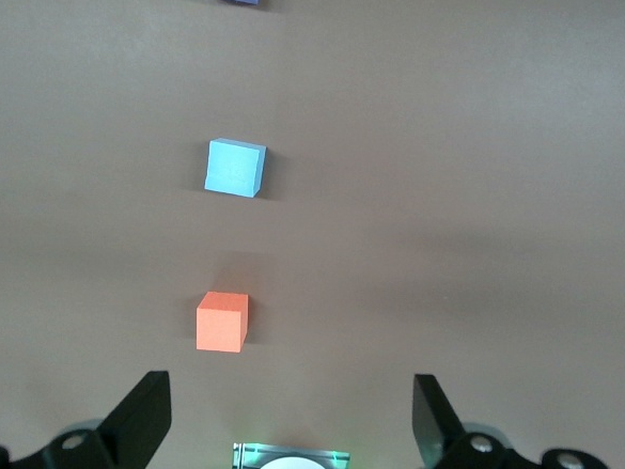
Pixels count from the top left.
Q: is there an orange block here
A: Yep
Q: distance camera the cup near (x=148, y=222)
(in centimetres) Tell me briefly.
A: I can't tell, because I don't see any cup.
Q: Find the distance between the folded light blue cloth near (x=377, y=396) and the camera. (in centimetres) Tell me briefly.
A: I can't find the folded light blue cloth in this picture.
